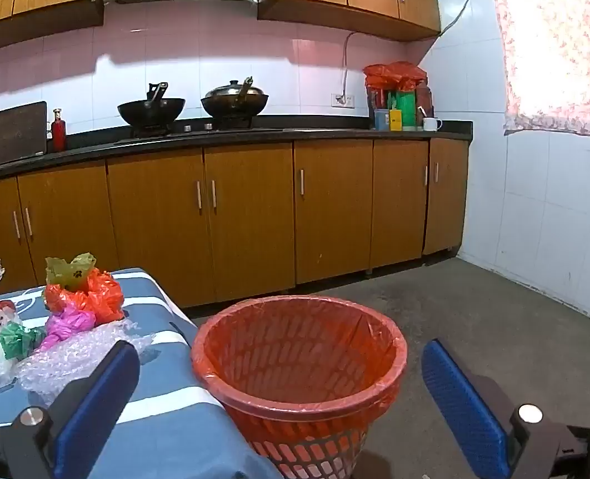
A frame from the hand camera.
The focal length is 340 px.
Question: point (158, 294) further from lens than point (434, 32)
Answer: No.

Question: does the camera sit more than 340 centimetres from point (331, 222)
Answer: No.

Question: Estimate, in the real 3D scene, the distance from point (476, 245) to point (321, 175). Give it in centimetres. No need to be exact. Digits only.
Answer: 111

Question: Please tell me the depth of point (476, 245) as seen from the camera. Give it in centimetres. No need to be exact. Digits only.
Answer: 187

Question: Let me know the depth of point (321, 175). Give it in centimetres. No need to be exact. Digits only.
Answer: 147

